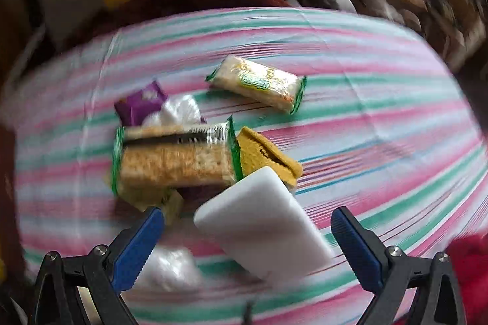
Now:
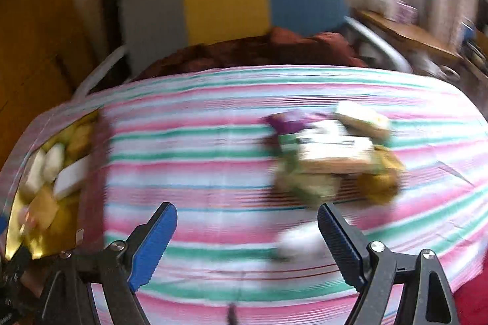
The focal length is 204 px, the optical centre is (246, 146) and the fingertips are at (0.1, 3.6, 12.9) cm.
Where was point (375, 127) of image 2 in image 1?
[270, 92]
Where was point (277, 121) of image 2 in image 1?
[123, 107]
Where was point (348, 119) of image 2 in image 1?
[229, 83]
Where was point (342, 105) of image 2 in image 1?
[224, 64]
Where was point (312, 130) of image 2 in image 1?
[158, 114]
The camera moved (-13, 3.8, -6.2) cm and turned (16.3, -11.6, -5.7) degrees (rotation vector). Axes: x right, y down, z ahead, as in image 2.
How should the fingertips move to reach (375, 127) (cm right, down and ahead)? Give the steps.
Same point in image 1: (270, 92)
Lens distortion: too large to triangulate
Depth ~ 27.0 cm
Right of the camera ~ 20.1 cm
Down from the camera ~ -3.0 cm
Offset = (right, down, depth) - fingertips = (20.1, -3.0, 27.0) - (0.1, 3.6, 12.9) = (20.0, -6.6, 14.1) cm
Between the fingers? no
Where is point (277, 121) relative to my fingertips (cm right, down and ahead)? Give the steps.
Same point in image 1: (123, 107)
Lens distortion: too large to triangulate
Depth ~ 27.5 cm
Right of the camera = (x - centre x) * depth / focal length = (277 - 246) * 27.5 / 204 = 4.2 cm
Down from the camera = (y - centre y) * depth / focal length = (121 - 146) * 27.5 / 204 = -3.4 cm
Offset = (right, down, depth) - fingertips = (4.2, -3.4, 27.5) - (0.1, 3.6, 12.9) = (4.1, -7.0, 14.6) cm
Between the fingers? no
